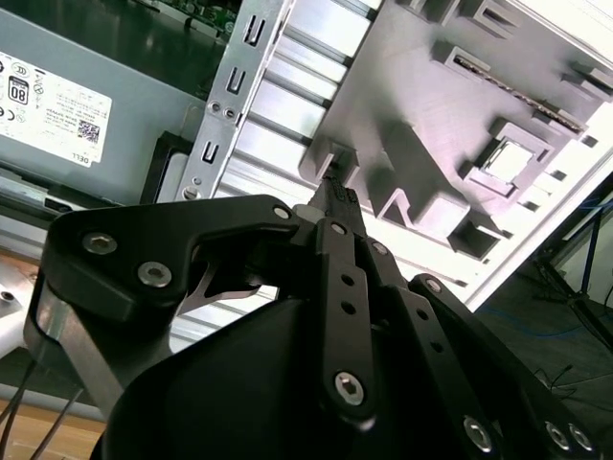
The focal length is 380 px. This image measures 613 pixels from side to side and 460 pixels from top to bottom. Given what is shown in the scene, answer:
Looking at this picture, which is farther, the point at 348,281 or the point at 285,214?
the point at 285,214

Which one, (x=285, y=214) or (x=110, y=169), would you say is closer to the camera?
(x=285, y=214)

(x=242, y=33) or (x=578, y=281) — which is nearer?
(x=242, y=33)

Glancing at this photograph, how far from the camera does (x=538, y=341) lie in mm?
1772

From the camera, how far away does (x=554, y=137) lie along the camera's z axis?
1.155 feet

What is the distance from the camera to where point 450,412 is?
67mm

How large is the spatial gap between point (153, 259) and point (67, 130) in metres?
0.157

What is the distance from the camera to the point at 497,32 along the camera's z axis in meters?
0.284

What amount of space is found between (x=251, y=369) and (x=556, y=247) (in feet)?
5.150

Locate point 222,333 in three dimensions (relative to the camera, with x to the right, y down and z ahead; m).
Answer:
(-0.016, 0.021, 0.073)

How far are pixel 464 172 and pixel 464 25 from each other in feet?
0.422

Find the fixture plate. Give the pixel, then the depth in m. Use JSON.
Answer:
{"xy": [431, 96], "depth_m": 0.333}

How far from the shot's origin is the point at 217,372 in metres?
0.064

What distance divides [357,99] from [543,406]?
0.295 m

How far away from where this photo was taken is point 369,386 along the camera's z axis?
0.067m

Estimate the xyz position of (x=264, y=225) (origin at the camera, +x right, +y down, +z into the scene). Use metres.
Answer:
(-0.012, -0.001, 0.107)

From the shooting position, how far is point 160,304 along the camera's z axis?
71 millimetres

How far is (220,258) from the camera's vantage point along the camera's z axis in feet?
0.342

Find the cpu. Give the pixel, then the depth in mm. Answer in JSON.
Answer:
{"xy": [508, 158], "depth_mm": 350}
